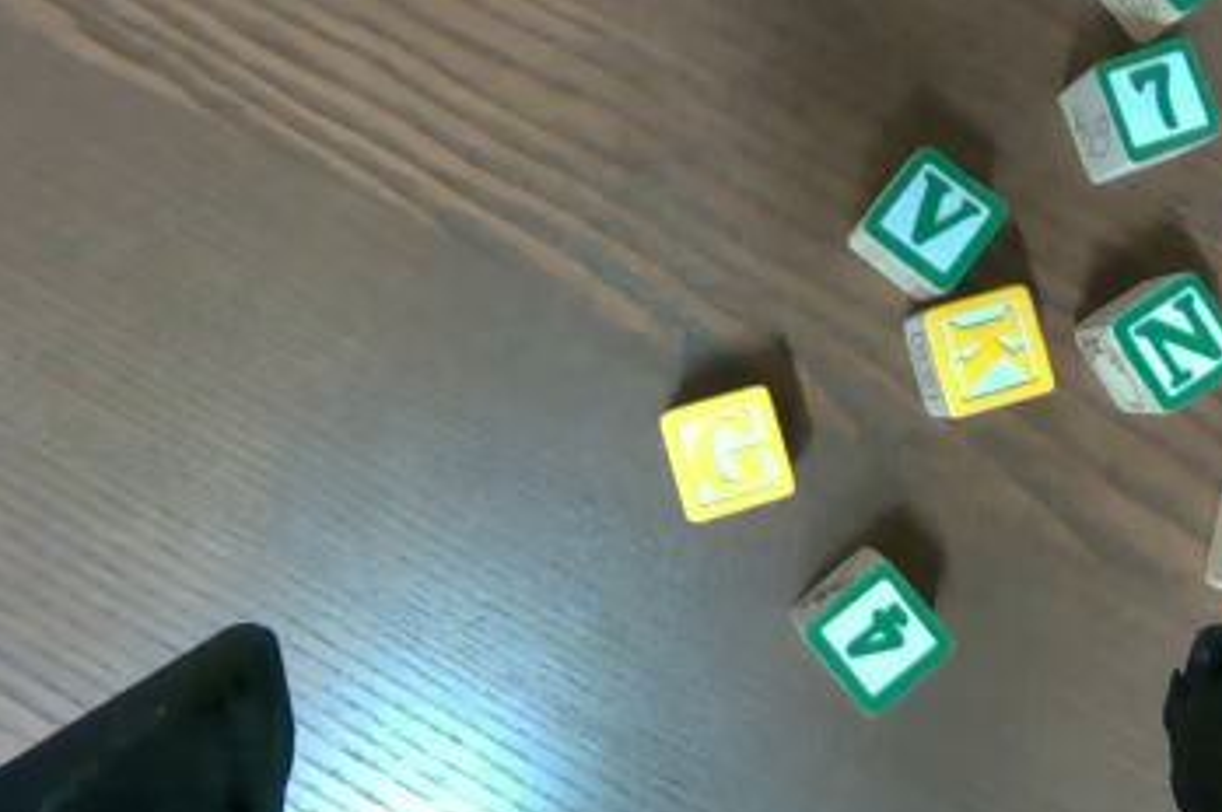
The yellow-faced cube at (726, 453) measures 3.1 cm across.
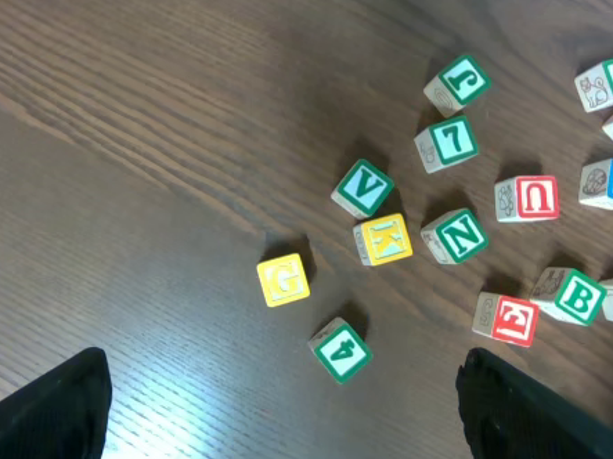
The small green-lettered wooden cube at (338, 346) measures 3.0 cm across.
